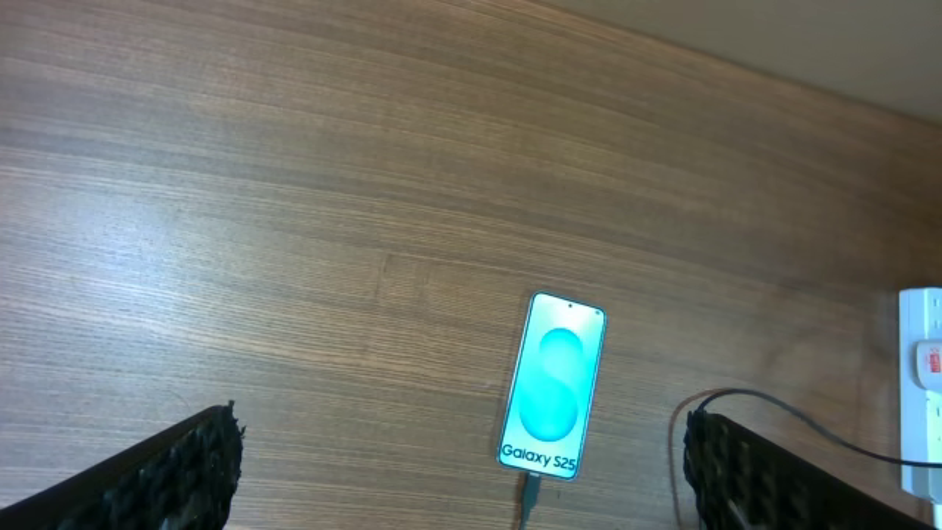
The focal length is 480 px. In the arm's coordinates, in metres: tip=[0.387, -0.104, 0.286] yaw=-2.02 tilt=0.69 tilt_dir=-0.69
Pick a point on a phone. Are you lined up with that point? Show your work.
Phone: at (564, 330)
Spot straight below the gripper: (395, 385)
Offset right in the image: about 0.142 m
Offset up in the image: about 0.048 m
Image right, in the arm's axes = (cos(yaw), sin(yaw)) = (cos(-2.02), sin(-2.02)) = (-0.434, -0.901)
Image up, in the arm's axes = (-sin(yaw), cos(yaw)) = (0.901, -0.434)
Move = offset right * image right + offset up * image up = 0.142 * (-0.434, -0.901) + 0.048 * (0.901, -0.434) = (-0.018, -0.149) m
New position = tip + move = (0.387, -0.104) + (-0.018, -0.149) = (0.369, -0.253) m
Distance to move = sqrt((-0.018)^2 + (-0.149)^2) = 0.150 m
Lined up (within 0.02 m)? 0.150 >= 0.02, so no
